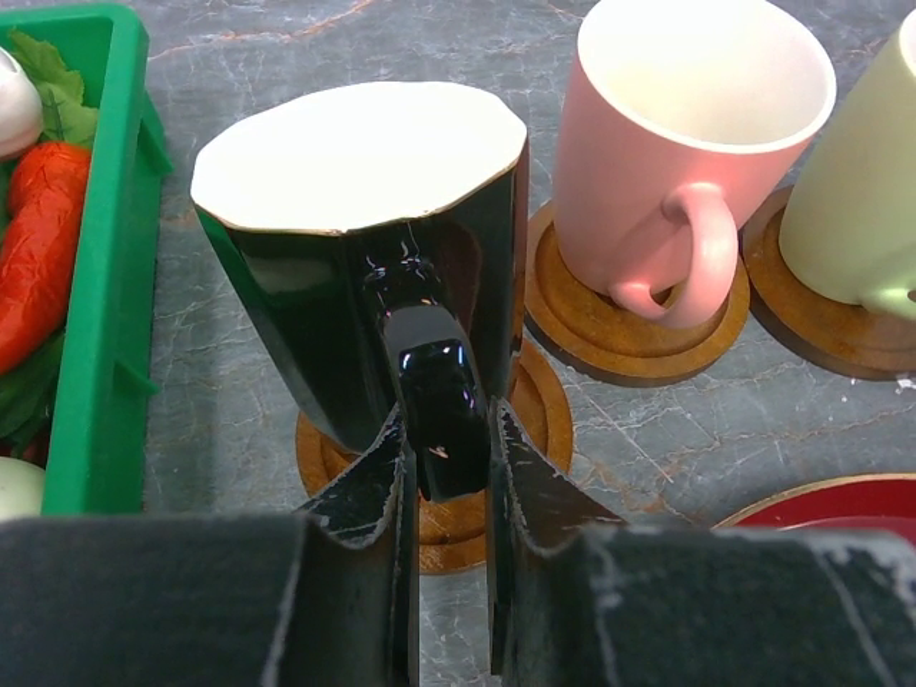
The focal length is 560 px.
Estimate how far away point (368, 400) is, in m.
0.14
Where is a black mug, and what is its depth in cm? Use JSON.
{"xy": [358, 258], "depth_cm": 11.5}
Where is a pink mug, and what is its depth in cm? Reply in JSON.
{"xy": [673, 158], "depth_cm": 16.6}
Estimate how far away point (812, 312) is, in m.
0.25
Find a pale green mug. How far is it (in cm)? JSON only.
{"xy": [859, 186], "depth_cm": 20.8}
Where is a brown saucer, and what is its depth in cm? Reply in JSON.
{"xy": [541, 415], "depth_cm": 22.6}
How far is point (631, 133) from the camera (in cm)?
16.7
